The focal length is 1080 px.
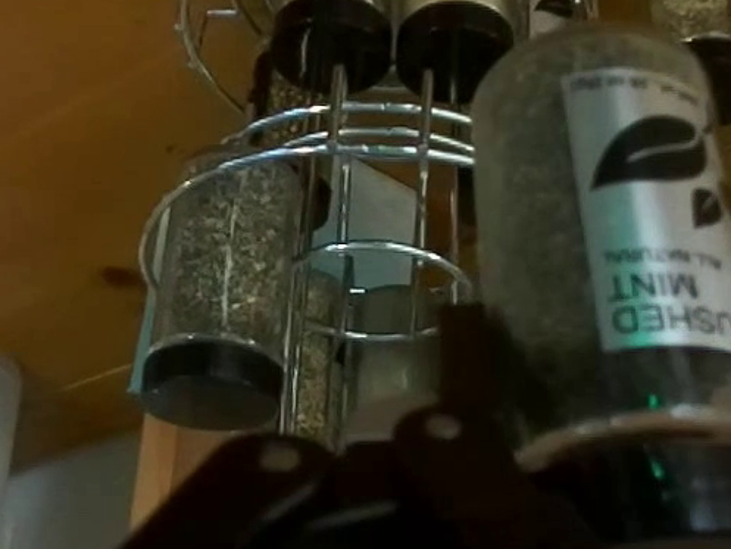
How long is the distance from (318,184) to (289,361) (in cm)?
6.7

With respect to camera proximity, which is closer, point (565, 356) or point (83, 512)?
point (565, 356)

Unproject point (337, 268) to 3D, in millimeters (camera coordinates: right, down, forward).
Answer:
(-10, -2, 421)

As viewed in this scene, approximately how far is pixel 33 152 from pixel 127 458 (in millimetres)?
405

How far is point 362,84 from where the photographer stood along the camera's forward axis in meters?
0.38

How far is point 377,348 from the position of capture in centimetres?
43.0

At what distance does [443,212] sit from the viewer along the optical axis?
403 mm

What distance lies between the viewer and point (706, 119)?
0.17 meters

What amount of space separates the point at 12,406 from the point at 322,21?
1.973 ft

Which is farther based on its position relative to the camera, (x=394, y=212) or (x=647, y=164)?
(x=394, y=212)

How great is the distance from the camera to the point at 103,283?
30.39 inches

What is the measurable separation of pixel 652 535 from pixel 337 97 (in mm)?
243

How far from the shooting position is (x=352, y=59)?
37.6 centimetres

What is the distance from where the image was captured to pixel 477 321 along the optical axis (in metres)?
0.15

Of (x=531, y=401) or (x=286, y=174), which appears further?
(x=286, y=174)

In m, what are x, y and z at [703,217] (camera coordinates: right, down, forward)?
(0.049, -0.008, 0.151)

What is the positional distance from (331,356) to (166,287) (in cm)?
9.0

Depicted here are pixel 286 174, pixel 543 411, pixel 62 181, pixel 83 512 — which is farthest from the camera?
pixel 83 512

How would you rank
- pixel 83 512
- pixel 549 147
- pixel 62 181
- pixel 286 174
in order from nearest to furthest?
pixel 549 147
pixel 286 174
pixel 62 181
pixel 83 512

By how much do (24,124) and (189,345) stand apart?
328mm

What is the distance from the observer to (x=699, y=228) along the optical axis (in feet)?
0.49

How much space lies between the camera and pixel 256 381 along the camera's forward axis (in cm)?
33.9

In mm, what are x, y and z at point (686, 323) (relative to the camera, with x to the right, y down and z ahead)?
(42, 6, 140)
